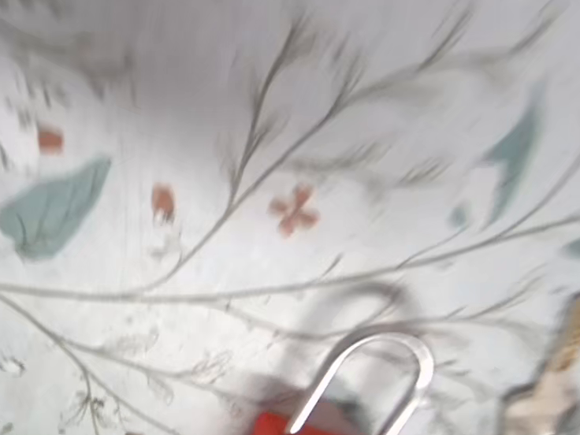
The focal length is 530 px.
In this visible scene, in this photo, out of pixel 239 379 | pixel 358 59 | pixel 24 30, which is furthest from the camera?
pixel 239 379

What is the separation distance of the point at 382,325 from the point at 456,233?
0.097 ft

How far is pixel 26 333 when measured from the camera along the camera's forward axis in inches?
5.07

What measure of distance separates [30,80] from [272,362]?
93mm

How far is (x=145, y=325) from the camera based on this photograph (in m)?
0.136

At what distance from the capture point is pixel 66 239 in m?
0.123

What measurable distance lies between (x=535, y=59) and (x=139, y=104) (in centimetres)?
8.9

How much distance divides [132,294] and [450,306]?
3.40 inches

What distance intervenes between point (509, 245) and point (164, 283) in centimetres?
9.0

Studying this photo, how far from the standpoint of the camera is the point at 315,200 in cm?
13.6

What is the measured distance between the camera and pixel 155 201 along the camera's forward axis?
0.413ft

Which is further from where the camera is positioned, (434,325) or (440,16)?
(434,325)

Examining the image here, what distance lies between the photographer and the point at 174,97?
119mm

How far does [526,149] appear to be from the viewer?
0.474ft

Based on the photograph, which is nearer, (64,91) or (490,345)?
(64,91)

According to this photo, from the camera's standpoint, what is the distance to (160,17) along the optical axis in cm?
11.3

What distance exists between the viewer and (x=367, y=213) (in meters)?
0.140

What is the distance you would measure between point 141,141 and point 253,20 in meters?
0.035

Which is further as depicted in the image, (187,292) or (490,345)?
(490,345)

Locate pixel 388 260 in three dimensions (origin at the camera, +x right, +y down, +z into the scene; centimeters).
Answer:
(2.4, 1.1, 14.7)

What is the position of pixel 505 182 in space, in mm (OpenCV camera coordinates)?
(50, -7, 146)

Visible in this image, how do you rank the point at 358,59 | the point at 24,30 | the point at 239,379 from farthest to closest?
1. the point at 239,379
2. the point at 358,59
3. the point at 24,30

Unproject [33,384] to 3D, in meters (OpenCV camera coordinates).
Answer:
(-0.072, 0.044, 0.134)
